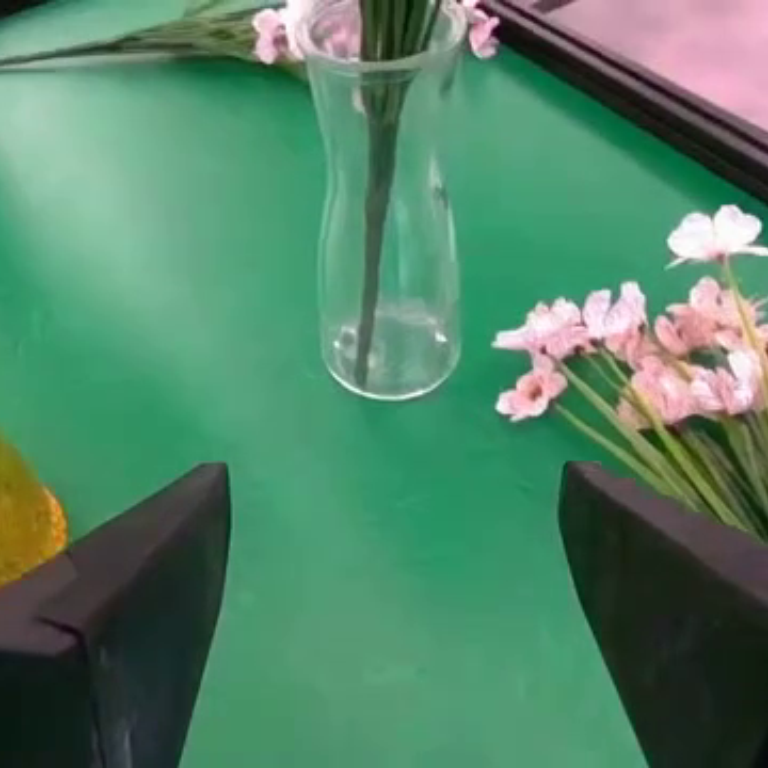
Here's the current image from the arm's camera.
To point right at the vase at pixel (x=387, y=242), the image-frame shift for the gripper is up.
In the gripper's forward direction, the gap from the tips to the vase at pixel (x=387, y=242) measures 0.151 m.
